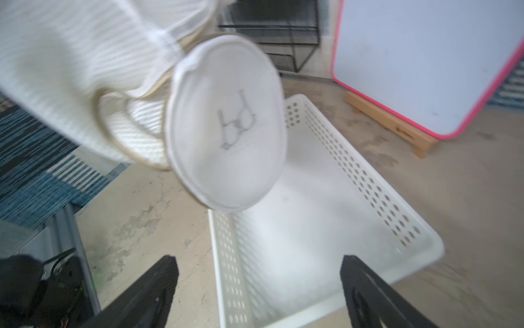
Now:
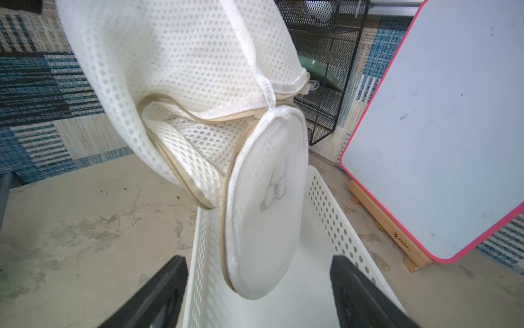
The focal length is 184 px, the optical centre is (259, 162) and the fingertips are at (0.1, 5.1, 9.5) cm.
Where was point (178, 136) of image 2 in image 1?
[127, 122]
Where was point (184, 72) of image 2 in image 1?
[101, 58]
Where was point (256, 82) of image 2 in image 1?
[152, 41]
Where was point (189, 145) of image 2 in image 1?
[137, 127]
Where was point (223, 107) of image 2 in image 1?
[150, 75]
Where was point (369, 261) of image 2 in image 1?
[364, 165]
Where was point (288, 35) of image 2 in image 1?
out of view
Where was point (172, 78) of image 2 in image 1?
[98, 71]
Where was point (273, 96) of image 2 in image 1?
[175, 46]
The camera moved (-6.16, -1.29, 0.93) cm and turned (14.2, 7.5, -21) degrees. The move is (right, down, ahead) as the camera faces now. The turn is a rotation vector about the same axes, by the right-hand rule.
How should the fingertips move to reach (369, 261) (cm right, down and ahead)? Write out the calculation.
In image 1: (364, 165)
Lens distortion: small
With the camera's turn undone = (364, 165) rotated by (-14.2, -7.5, 21) degrees = (323, 243)
Shift in x = 323 - 369 = -46 px
Pixels from centre = 323 - 259 = 64 px
Depth = (focal length * move right - pixels from centre * move ahead) / shift = (184 * (-6.16) - 64 * 0.93) / (-46) = (-1133.44 - 59.52) / (-46) = -1192.96 / (-46) = 25.9 cm
Right of the camera ≈ 15.5 cm
Down from the camera ≈ 13.0 cm
Offset = (right, down, depth) - fingertips = (15.5, 13.0, 25.9) - (0.1, 5.1, 9.5) = (15.4, 7.9, 16.4) cm
Between the fingers? no
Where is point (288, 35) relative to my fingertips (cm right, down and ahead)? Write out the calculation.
In image 1: out of view, so can't triangulate
Depth by eye ≈ 15.4 cm
Right of the camera ≈ 2.5 cm
Down from the camera ≈ -9.8 cm
Offset = (right, down, depth) - fingertips = (2.5, -9.8, 15.4) - (0.1, 5.1, 9.5) = (2.4, -14.9, 5.9) cm
Between the fingers? no
